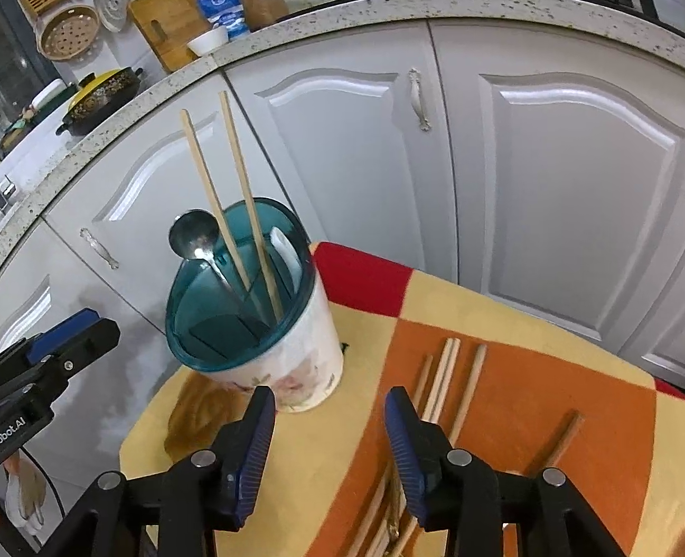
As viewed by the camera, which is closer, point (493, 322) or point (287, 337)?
point (287, 337)

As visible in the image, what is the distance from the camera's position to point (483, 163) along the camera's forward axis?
47.4cm

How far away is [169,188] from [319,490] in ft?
1.941

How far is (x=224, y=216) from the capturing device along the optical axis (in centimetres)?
23.6

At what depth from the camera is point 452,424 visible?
0.222 metres

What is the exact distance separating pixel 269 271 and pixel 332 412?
5.08 inches

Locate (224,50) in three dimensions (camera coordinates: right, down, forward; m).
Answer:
(-0.220, -0.456, 0.494)

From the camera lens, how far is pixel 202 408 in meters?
0.295

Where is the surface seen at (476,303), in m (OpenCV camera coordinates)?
(0.126, 0.021, 0.288)

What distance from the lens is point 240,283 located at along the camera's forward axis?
26.0cm

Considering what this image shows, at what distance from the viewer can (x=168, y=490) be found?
0.056m

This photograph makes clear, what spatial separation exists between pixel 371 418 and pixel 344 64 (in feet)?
1.679

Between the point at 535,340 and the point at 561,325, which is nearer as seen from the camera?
the point at 535,340

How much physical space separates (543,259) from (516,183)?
0.558 ft

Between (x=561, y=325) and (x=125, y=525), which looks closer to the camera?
(x=125, y=525)

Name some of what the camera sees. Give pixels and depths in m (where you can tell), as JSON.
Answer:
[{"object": "white plastic spoon", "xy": [284, 251]}, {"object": "metal spoon", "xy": [193, 242], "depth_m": 0.229}]

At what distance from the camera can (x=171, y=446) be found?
270mm

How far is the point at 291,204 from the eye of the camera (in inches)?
34.33
